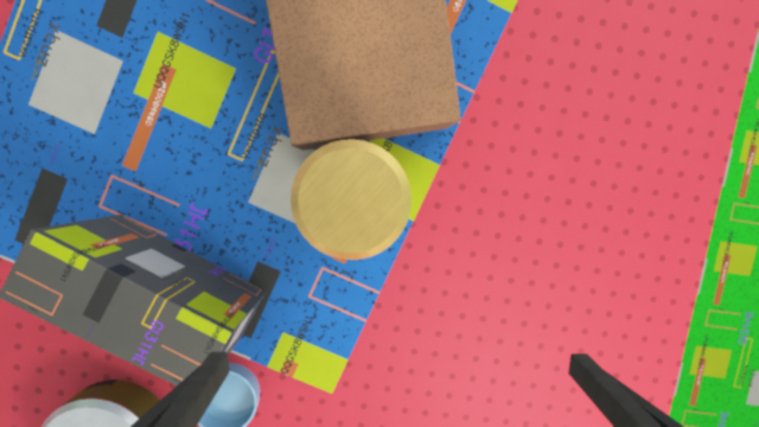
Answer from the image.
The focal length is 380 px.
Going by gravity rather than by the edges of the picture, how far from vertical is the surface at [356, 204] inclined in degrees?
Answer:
90
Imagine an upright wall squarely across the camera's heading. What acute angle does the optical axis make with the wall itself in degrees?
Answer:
6
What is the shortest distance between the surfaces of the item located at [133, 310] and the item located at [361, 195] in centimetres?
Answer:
8.2
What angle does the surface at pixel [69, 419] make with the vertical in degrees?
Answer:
90
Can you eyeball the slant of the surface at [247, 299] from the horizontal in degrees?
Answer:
90
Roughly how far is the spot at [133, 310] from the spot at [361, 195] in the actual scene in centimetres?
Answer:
15.8
